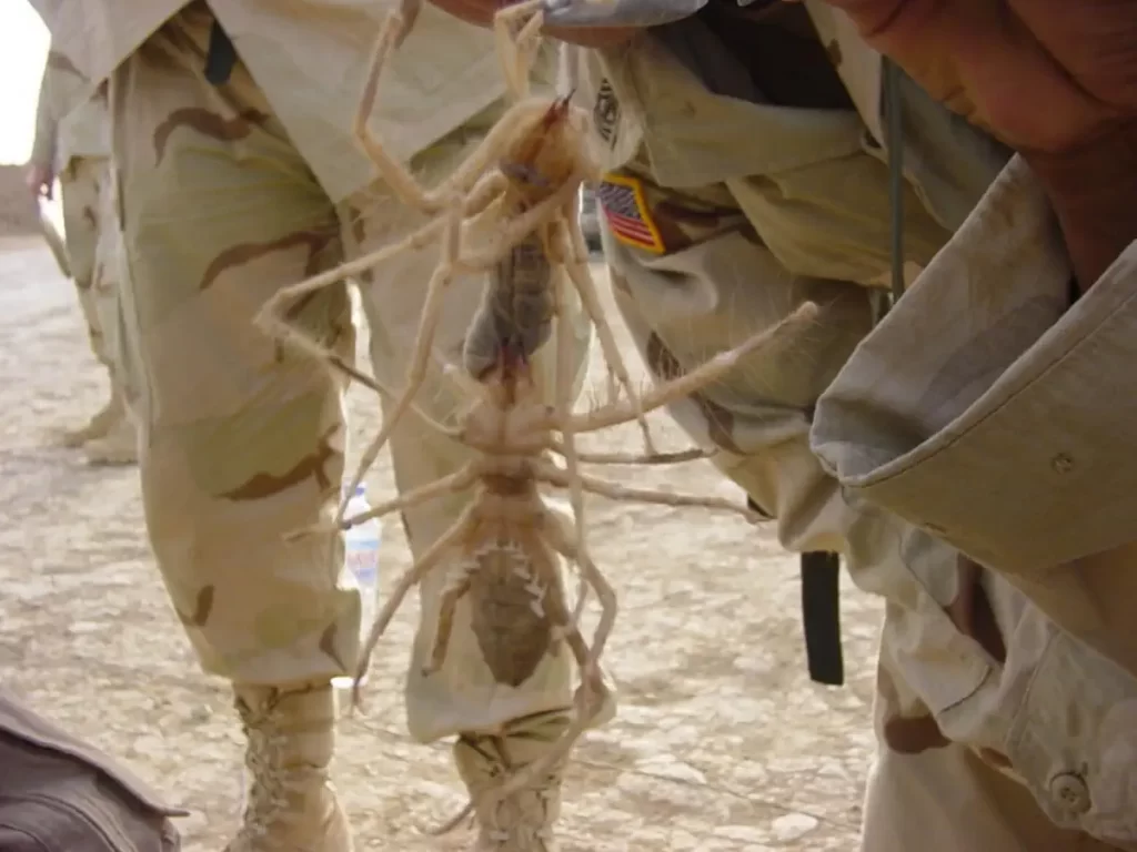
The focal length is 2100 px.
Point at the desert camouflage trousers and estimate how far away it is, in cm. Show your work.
Pixel: (277, 396)
Edge pixels: (180, 16), (419, 738)
Size in the image = √((419 − 180)² + (738 − 16)²) = 761 px
Real size ≈ 74.1 cm
Distance from the camera = focal length × real size / size in the image = 2100 × 74.1 / 761 = 204.5 cm
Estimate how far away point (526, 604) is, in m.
1.551
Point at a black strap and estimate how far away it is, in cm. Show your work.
Pixel: (822, 617)
Edge pixels: (818, 551), (826, 685)
Size in the image = √((826 − 818)² + (685 − 551)²) = 134 px
Real size ≈ 11.7 cm
Distance from the camera = focal length × real size / size in the image = 2100 × 11.7 / 134 = 183.4 cm
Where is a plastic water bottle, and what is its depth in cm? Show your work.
Pixel: (362, 567)
Edge pixels: (350, 688), (364, 487)
Size in the image = √((364 − 350)² + (688 − 487)²) = 201 px
Real size ≈ 27.9 cm
Distance from the camera = focal length × real size / size in the image = 2100 × 27.9 / 201 = 291.5 cm
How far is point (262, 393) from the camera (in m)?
2.059
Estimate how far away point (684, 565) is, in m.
3.165
